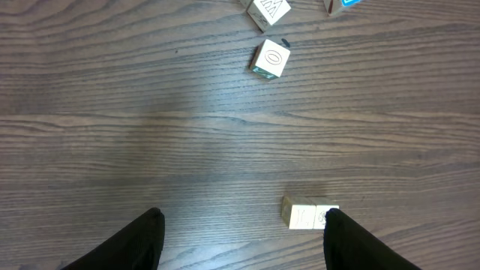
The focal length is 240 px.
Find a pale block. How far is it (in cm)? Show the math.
Location: (272, 55)
Endpoints: (255, 52), (284, 67)
Span in pixels = sqrt((284 - 255)^2 + (67 - 52)^2) = 33 px
Real span: about 3.4 cm
Distance from the camera = focal length * real span / span in pixels = 240 * 3.4 / 33 = 24.7 cm
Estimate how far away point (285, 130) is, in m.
0.300
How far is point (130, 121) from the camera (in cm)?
26.5
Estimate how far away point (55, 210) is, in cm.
26.1
